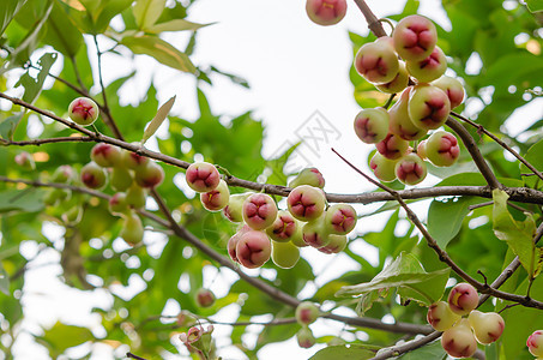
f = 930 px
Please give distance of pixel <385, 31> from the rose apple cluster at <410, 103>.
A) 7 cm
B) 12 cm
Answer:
A
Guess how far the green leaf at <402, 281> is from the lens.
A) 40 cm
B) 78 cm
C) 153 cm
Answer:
B
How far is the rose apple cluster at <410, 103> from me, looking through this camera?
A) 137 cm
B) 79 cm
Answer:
B
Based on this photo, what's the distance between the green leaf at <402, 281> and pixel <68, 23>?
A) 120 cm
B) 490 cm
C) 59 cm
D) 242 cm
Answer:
C
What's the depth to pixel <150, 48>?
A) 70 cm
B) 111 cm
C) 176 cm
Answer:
B
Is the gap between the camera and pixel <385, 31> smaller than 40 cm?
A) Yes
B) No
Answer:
B
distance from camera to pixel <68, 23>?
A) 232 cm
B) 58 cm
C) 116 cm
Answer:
C
